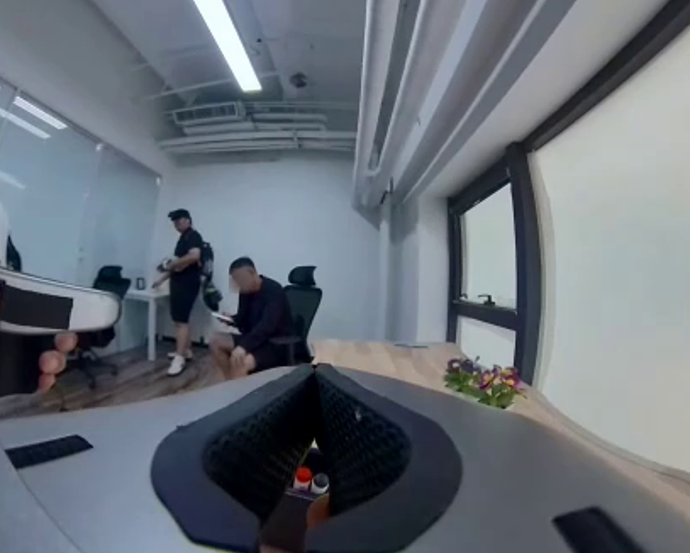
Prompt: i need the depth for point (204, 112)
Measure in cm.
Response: 234.3 cm

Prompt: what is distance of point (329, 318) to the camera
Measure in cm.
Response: 300.2 cm

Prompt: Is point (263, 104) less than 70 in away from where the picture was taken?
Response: no

